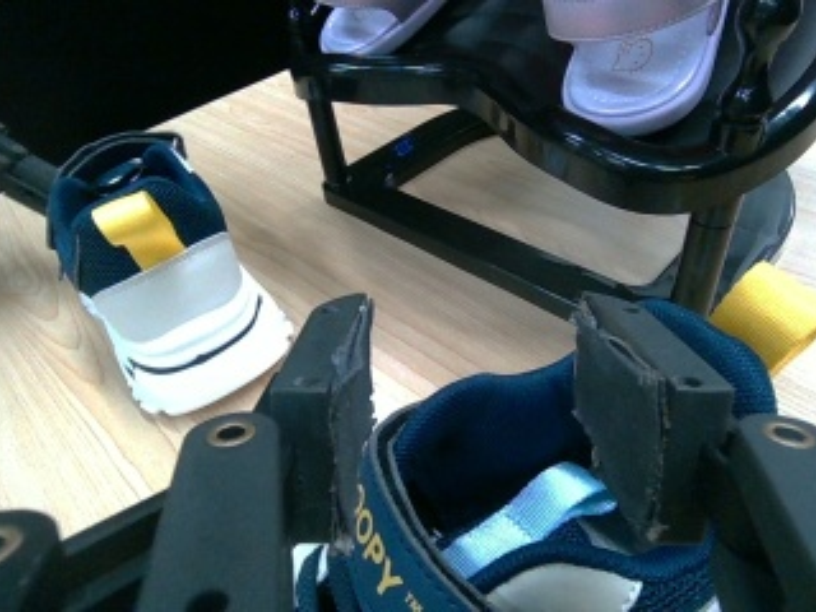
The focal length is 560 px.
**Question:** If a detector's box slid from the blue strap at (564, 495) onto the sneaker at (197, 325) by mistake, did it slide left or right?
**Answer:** left

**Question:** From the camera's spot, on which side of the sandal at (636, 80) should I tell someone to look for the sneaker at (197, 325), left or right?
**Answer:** left

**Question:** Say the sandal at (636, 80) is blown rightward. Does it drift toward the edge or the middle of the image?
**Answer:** the edge

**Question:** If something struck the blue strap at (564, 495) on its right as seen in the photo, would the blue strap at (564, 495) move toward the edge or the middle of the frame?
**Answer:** the middle

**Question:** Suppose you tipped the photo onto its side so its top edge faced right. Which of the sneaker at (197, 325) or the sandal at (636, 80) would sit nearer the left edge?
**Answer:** the sneaker

